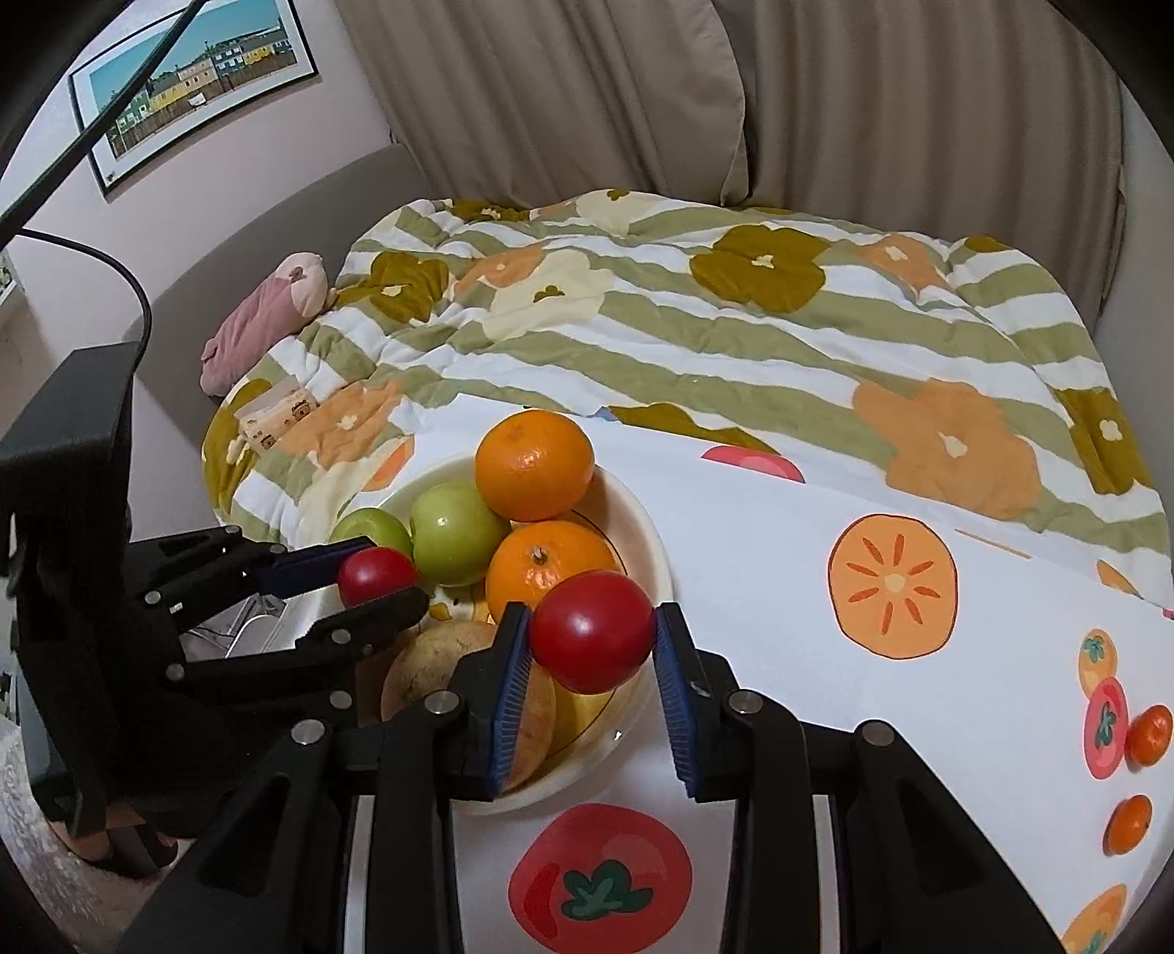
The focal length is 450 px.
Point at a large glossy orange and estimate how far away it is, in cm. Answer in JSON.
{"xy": [536, 461], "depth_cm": 19.8}
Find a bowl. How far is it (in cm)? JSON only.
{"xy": [593, 723], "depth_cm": 17.4}
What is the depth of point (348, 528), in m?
0.22
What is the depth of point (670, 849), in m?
0.15
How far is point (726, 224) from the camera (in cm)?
76.3
